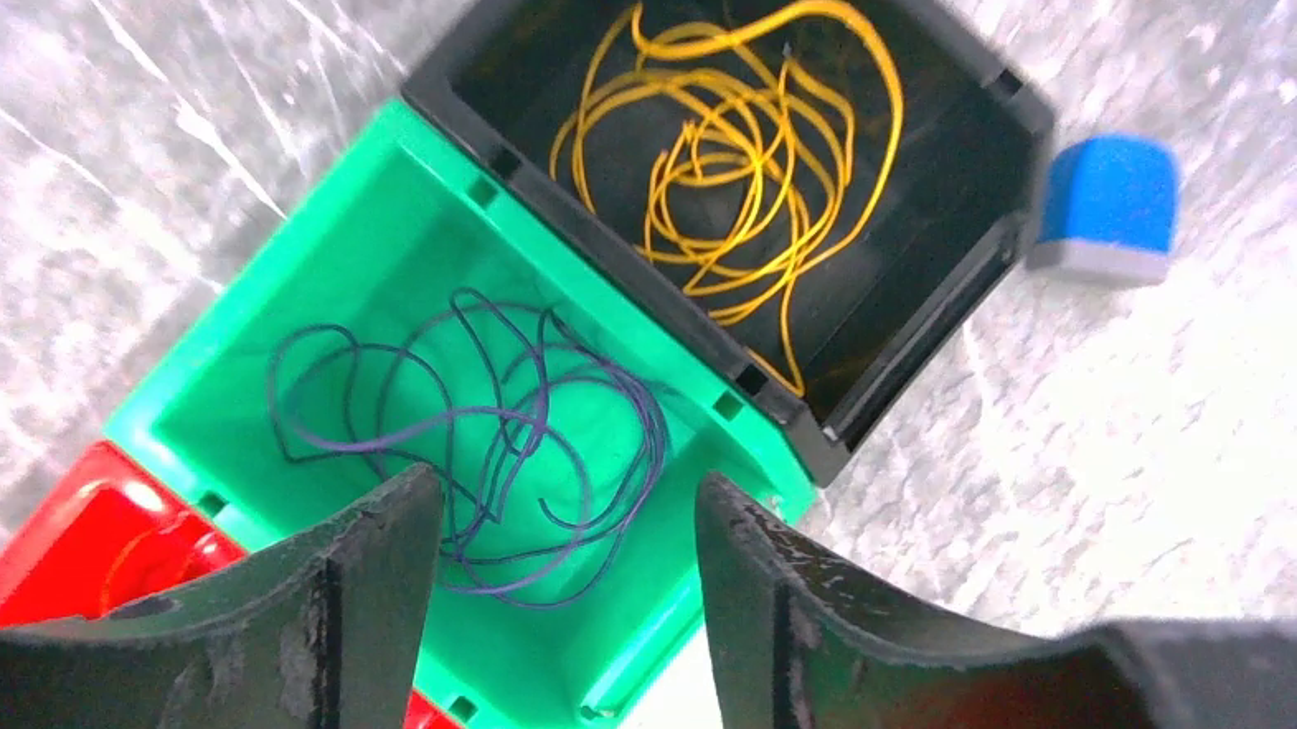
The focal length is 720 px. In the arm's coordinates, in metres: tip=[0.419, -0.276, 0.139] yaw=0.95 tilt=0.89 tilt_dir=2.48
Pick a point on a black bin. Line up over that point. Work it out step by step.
Black bin: pixel (881, 302)
Going straight down, the gripper lands at: (564, 442)
Offset right in the picture ≈ 0.116 m
Offset up in the picture ≈ 0.053 m
Picture right, in the arm's axes = (cos(yaw), sin(yaw)) = (cos(0.95), sin(0.95)) = (0.582, 0.813)
Picture up, in the arm's axes = (-sin(yaw), cos(yaw)) = (-0.813, 0.582)
Move = offset right × picture right + offset up × picture up = 0.116 × (0.582, 0.813) + 0.053 × (-0.813, 0.582) = (0.024, 0.125) m
New position = tip + move = (0.419, -0.276) + (0.024, 0.125) = (0.443, -0.151) m
Length of the move = √(0.024² + 0.125²) = 0.127 m
Lined up before the move (within 0.02 m)? 0.127 ≥ 0.02, so no
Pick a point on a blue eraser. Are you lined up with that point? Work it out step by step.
Blue eraser: pixel (1114, 177)
Going straight down, the gripper lands at: (564, 442)
Offset right in the picture ≈ 0.202 m
Offset up in the picture ≈ 0.101 m
Picture right, in the arm's axes = (cos(yaw), sin(yaw)) = (cos(0.95), sin(0.95)) = (0.582, 0.813)
Picture up, in the arm's axes = (-sin(yaw), cos(yaw)) = (-0.813, 0.582)
Move = offset right × picture right + offset up × picture up = 0.202 × (0.582, 0.813) + 0.101 × (-0.813, 0.582) = (0.035, 0.223) m
New position = tip + move = (0.419, -0.276) + (0.035, 0.223) = (0.454, -0.053) m
Length of the move = √(0.035² + 0.223²) = 0.226 m
Lined up (within 0.02 m)? 0.226 ≥ 0.02, so no
